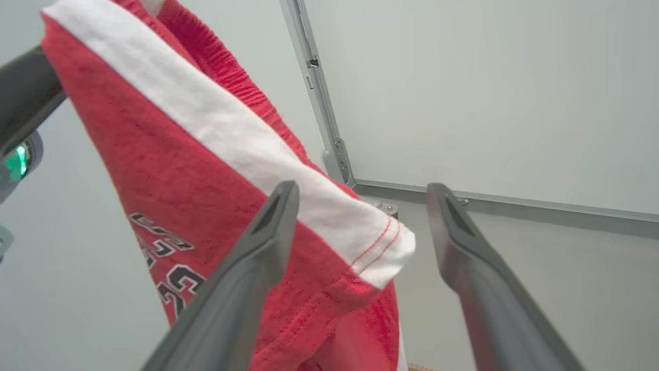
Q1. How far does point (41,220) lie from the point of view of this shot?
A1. 0.512 m.

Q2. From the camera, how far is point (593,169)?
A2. It's roughly 0.657 m from the lens.

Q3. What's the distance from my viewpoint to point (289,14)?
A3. Its depth is about 0.818 m.

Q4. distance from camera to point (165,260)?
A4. Point (165,260) sits about 0.159 m away.

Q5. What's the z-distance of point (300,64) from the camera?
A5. About 0.860 m from the camera.

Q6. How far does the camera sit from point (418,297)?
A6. Approximately 0.739 m.

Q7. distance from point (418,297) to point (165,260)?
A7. 0.681 m

